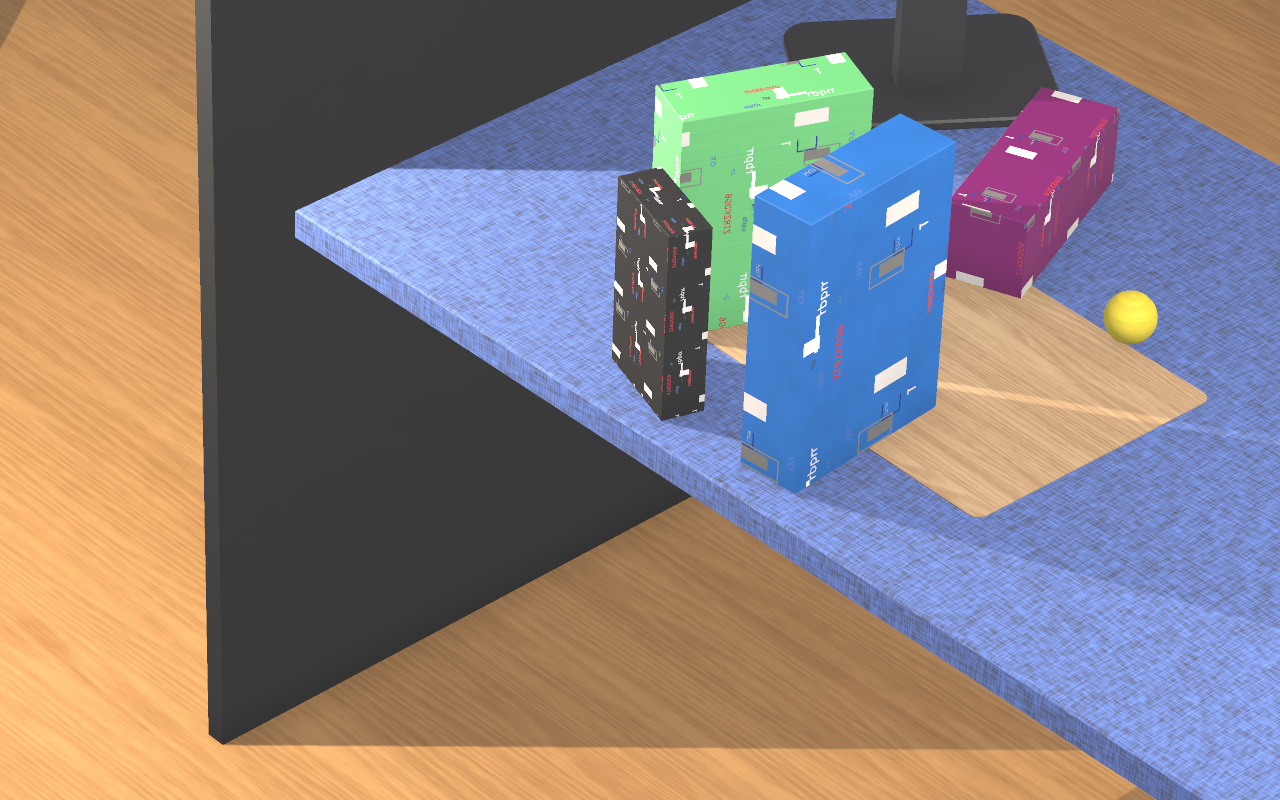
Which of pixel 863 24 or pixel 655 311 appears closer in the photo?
pixel 655 311

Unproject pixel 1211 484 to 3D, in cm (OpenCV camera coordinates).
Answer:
(43.6, 6.4, 407.0)

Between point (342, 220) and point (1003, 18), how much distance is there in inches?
25.42

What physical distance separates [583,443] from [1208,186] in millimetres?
754

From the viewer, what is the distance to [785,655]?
4.873 metres

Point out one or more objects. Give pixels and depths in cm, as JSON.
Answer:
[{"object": "ball", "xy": [1130, 317], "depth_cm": 419.1}, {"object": "box", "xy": [661, 293], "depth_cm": 405.5}]

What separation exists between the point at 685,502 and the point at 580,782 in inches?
17.05

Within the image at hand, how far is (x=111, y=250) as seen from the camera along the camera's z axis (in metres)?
5.381

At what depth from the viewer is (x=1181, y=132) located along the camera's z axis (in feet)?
14.703

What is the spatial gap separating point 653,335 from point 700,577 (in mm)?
904

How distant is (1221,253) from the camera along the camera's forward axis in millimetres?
4332

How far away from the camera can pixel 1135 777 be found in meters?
3.809

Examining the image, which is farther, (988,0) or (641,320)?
(988,0)

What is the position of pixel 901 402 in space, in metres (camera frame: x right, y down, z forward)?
(0.201, 0.002, 4.100)

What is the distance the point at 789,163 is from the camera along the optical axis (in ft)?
13.620

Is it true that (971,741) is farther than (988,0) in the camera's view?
No

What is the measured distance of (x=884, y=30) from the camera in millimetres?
4582

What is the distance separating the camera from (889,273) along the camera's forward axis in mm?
4008
